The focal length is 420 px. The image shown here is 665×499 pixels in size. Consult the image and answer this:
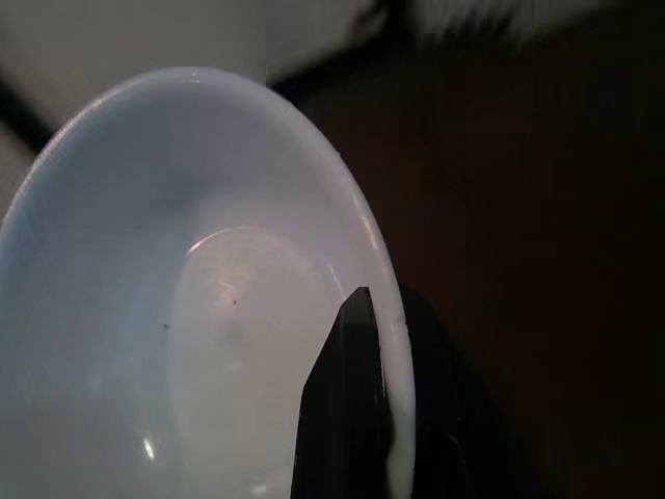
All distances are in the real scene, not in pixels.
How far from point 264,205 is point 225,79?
1.55 inches

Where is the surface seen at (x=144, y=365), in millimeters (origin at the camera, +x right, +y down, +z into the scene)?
(-64, 42, 142)

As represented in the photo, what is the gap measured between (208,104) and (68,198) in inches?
2.40

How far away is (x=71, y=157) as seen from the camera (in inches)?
4.78

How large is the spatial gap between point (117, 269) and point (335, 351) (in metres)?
0.101

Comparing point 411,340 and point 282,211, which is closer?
point 411,340

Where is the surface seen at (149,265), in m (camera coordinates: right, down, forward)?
(-0.064, 0.008, 0.145)

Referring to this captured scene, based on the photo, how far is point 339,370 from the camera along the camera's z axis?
7.1 centimetres

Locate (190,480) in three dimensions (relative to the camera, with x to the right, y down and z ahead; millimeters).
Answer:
(-44, 73, 128)

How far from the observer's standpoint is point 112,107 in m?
0.111

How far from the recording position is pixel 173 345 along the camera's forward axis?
141 millimetres

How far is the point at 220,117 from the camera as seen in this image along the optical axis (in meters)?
0.107

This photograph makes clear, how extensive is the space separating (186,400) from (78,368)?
0.129 ft

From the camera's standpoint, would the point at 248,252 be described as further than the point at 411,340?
Yes

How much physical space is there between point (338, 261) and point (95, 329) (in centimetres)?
9.2

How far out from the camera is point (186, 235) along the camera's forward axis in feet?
0.466

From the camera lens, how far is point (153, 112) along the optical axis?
0.370ft

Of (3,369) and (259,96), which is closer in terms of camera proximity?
(259,96)

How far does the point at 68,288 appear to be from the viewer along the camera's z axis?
13.9cm

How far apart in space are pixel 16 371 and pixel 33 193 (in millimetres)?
58

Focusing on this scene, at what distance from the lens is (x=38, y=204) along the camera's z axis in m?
0.127
